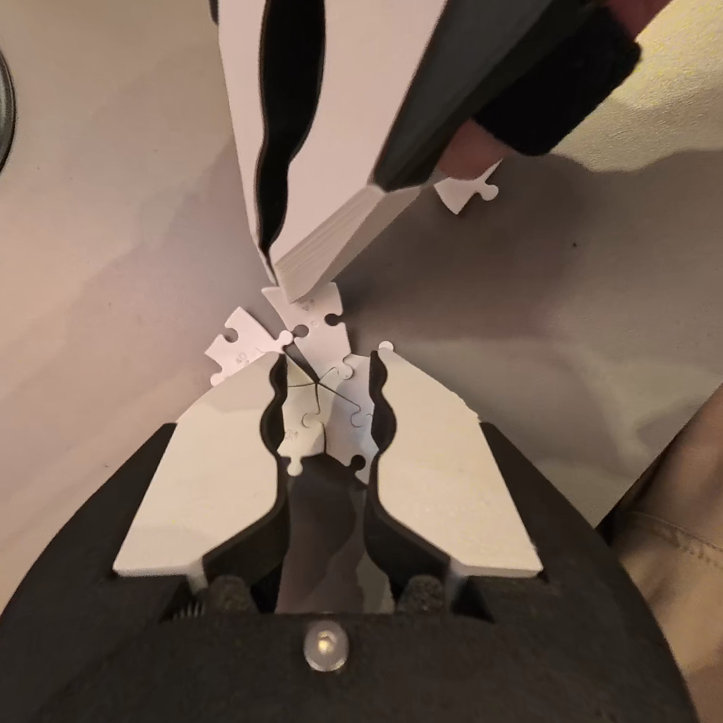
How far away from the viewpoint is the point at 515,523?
0.070m

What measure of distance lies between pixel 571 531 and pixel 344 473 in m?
0.091

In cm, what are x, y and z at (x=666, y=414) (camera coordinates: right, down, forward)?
(11.5, 2.2, 15.4)

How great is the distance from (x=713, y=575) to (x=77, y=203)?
0.304 metres

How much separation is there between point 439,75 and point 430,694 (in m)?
0.081

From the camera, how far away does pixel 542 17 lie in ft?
0.156

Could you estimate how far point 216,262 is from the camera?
146 millimetres

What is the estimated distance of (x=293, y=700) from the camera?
41 mm

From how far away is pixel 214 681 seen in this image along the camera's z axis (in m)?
0.041

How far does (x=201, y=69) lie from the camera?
148 mm

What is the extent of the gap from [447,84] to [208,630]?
0.082 metres

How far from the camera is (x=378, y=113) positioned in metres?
0.066

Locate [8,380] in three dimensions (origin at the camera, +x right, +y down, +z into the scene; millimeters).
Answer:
(-146, 8, 140)

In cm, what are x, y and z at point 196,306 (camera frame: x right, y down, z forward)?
(-6.7, -2.1, 14.5)

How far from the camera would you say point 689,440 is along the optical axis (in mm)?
189

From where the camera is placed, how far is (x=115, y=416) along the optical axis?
0.467ft

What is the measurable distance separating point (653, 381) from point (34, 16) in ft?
0.915
